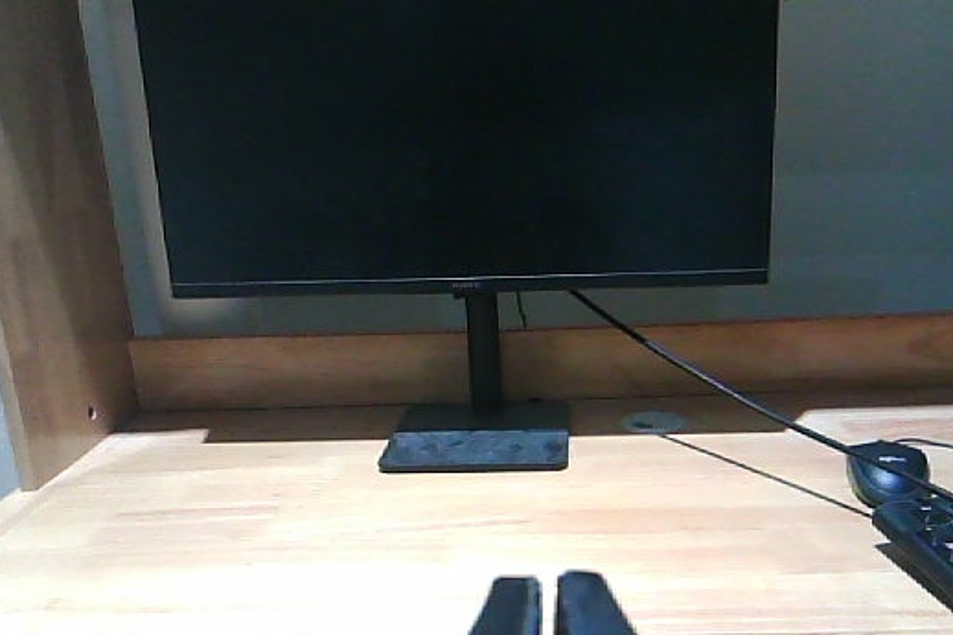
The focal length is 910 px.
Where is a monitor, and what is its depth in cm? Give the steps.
Pixel: (459, 138)
Edges: (164, 235), (769, 235)
Span in the image = 769 - 164 = 605 px
True span ≈ 53.9 cm
Depth = focal length × true span / span in the image = 910 × 53.9 / 605 = 81.1 cm
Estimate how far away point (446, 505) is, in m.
0.75
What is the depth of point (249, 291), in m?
0.83
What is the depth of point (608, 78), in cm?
78.4
